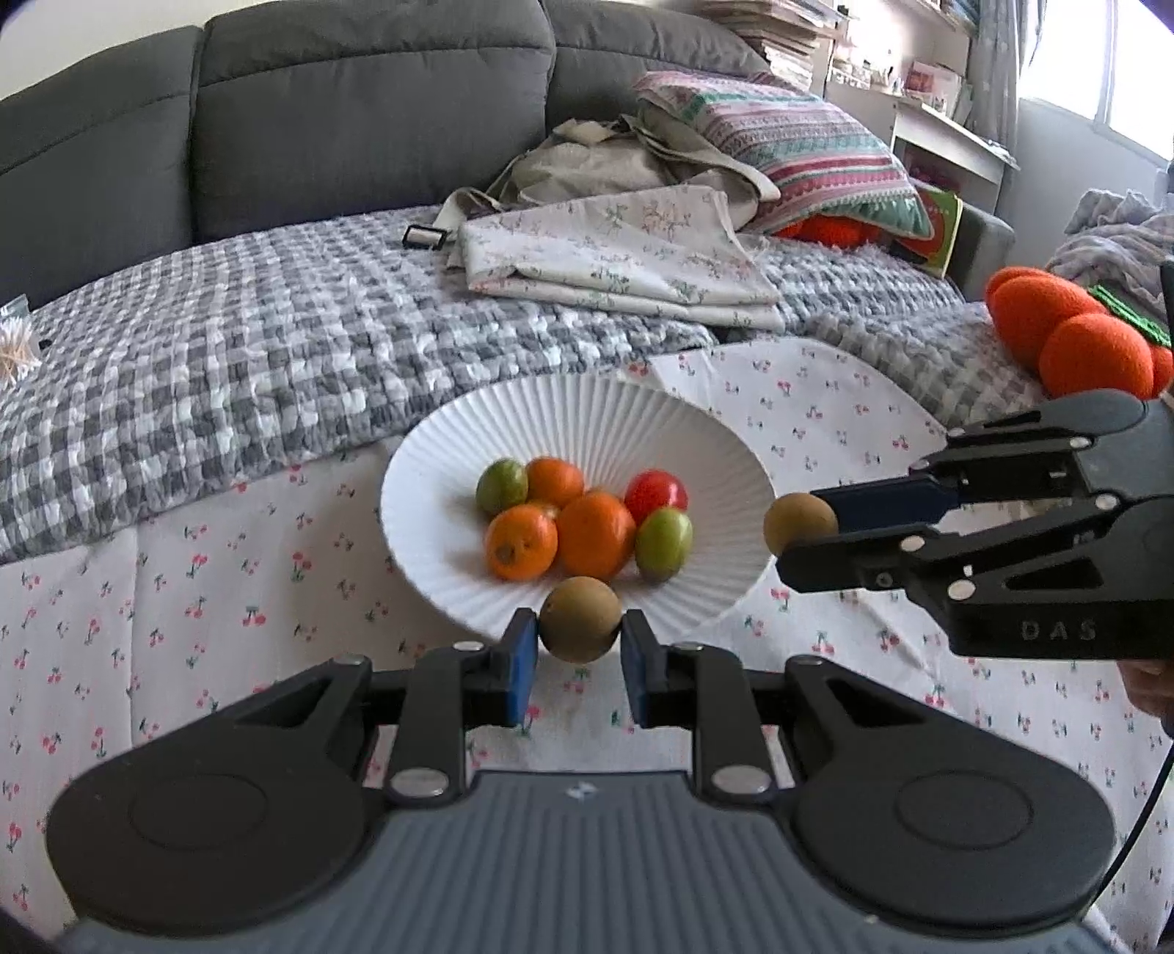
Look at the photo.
Q: How broad is the green fruit at <666, 531>?
A: 1.1 in
Q: what depth is the green fruit at <666, 531> at
A: 10.0 in
Q: Which lies at a shorter distance from the camera: the white ribbed plate at <617, 428> or the floral cloth at <662, 253>?
A: The white ribbed plate
